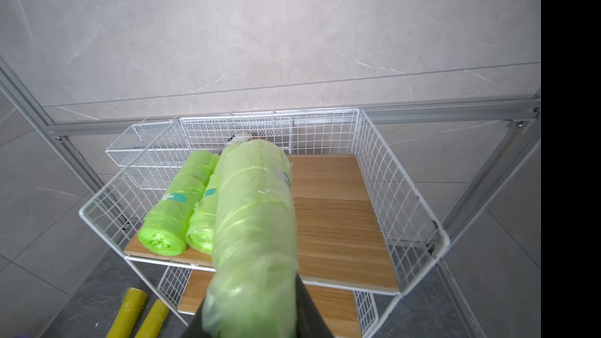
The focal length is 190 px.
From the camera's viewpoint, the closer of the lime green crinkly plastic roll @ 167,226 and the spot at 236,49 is the lime green crinkly plastic roll @ 167,226.
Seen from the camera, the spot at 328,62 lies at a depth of 14.4 inches.
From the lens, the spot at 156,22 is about 14.9 inches away.
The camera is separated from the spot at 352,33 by 13.1 inches.
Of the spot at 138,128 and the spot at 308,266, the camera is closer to the spot at 308,266.
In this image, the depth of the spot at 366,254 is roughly 7.3 inches.
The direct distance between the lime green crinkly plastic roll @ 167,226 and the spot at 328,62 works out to 14.9 inches.
